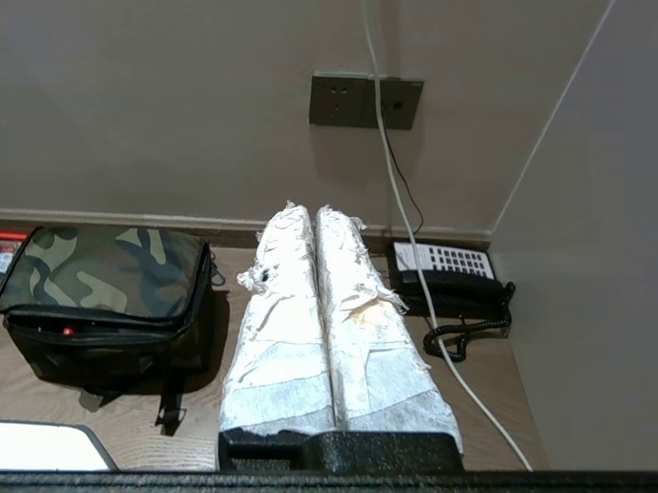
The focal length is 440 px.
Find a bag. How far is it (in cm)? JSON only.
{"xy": [103, 298], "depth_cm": 70.6}
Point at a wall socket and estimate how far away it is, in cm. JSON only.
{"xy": [343, 94], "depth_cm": 73.4}
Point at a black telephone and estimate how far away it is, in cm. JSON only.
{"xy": [468, 295], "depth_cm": 86.6}
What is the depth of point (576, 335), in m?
0.66
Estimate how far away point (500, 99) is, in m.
0.73
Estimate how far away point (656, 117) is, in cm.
52.7
